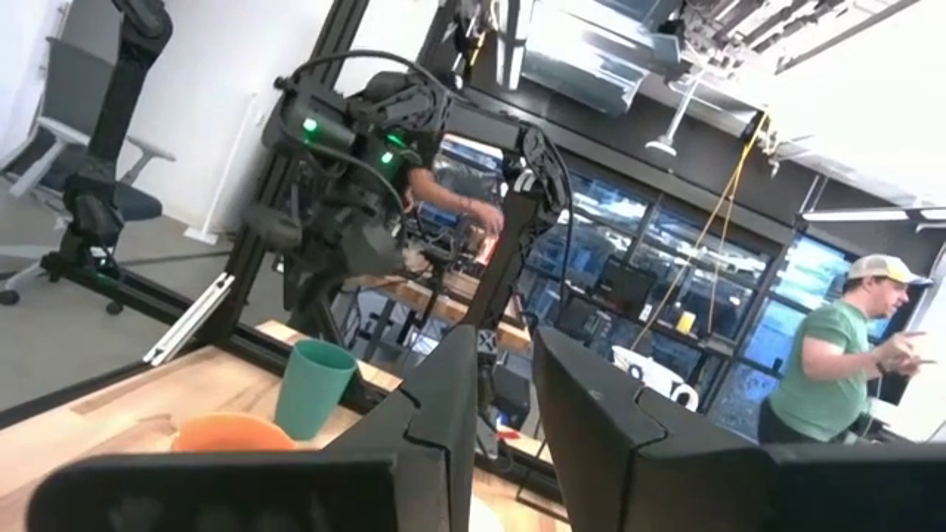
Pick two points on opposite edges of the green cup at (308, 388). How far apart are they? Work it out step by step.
Physical size ≈ 6.8 cm
Edges: (284, 376), (337, 403)
Apparent size = √((337 - 284)² + (403 - 376)²) = 59 px
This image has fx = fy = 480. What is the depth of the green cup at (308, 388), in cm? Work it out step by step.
Distance = focal length · physical size / apparent size = 480 · 6.8 / 59 = 55.3 cm
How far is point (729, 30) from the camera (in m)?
3.093
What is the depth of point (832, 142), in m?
3.810
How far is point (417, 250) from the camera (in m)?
1.903
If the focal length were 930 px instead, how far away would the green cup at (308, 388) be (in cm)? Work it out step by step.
Distance = focal length · physical size / apparent size = 930 · 6.8 / 59 = 107.2 cm
